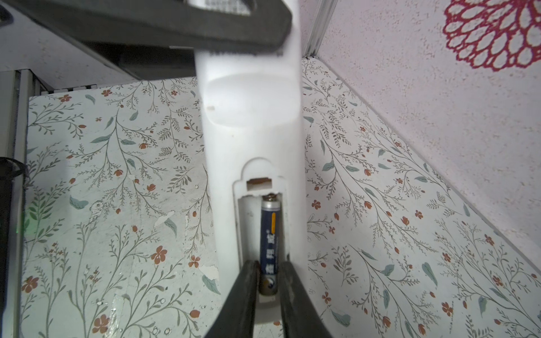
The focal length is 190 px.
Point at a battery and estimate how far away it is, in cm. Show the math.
Location: (271, 208)
Edges: (267, 295), (271, 193)
Apparent size = √((271 - 267)² + (295 - 193)²) = 102 px
Real size ≈ 4.6 cm
Distance from the camera = focal length · real size / apparent size = 190 · 4.6 / 102 = 8.6 cm
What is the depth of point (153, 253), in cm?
25.0
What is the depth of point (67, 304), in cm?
20.8
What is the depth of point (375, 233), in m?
0.33
